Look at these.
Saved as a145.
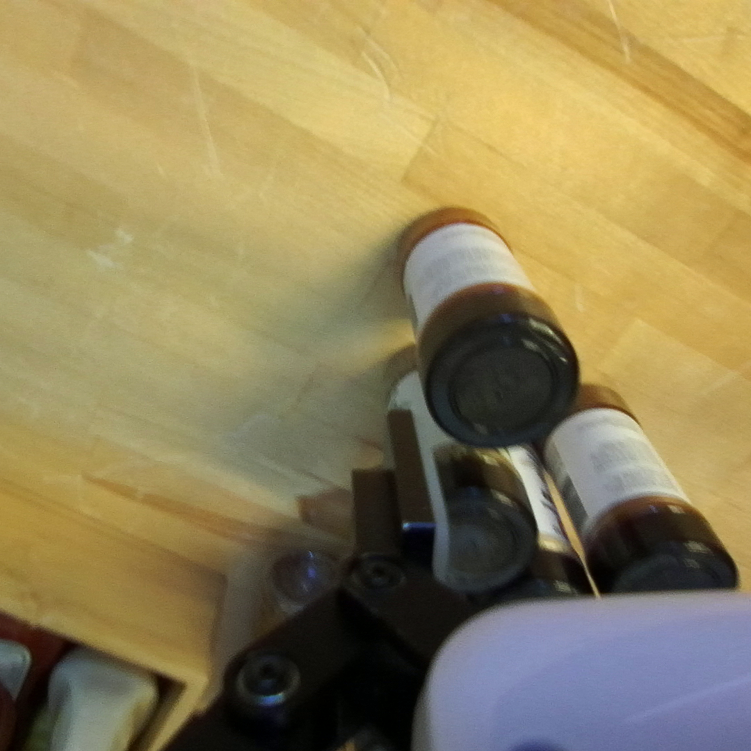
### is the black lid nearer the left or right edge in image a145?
Right

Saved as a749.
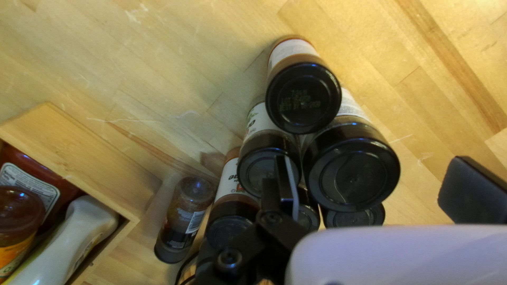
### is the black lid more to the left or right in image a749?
Right

